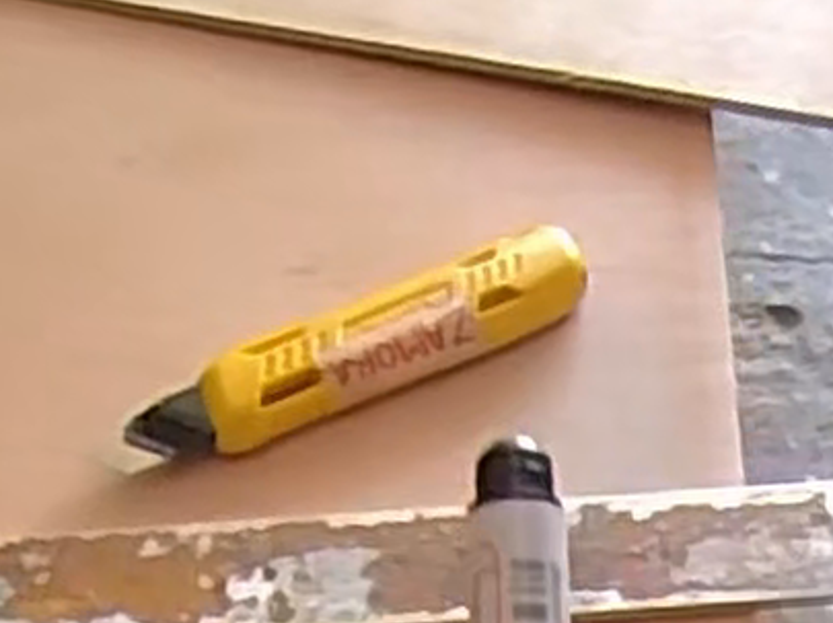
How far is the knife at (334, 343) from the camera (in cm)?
47.0
